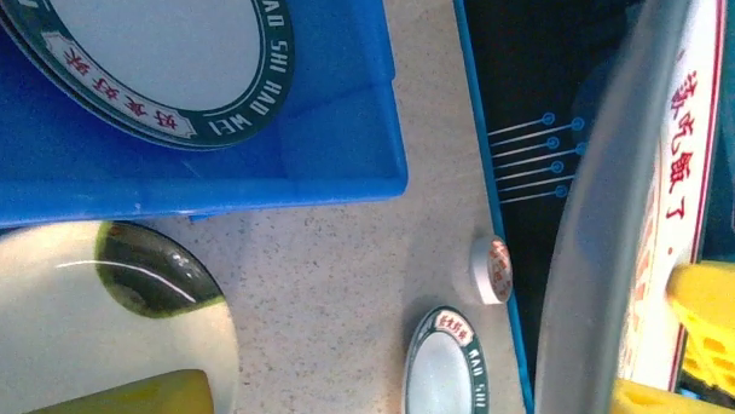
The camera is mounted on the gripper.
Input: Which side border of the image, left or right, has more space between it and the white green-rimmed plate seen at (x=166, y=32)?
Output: right
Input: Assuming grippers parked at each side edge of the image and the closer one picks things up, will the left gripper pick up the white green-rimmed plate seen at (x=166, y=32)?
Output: yes
